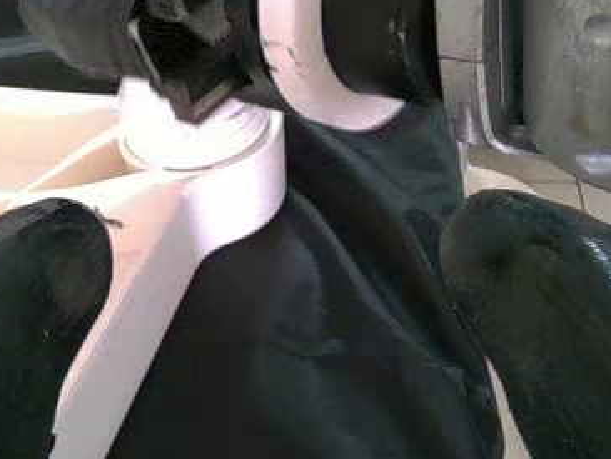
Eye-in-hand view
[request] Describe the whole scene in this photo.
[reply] Two dark, rounded gripper fingers reach in from the lower left and lower right. Between them is a draped sheet of dark, shiny material, with a pale, branching structure that has a round hub at the upper left. Black and grey parts fill the top of the view, and a bit of tiled floor shows at the right.
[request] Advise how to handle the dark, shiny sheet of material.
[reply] Pinch a loose fold gently and lift it slowly so that it doesn't snag or tear.
[request] I want to know how far the point at (199, 146) is from the camera. (in cm)
[reply] Roughly 26.9 cm.
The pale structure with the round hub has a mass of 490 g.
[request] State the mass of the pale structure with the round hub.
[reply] The pale structure with the round hub has a mass of 490 g.
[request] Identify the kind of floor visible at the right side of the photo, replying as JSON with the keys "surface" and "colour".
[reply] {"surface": "tiled floor", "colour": "beige"}
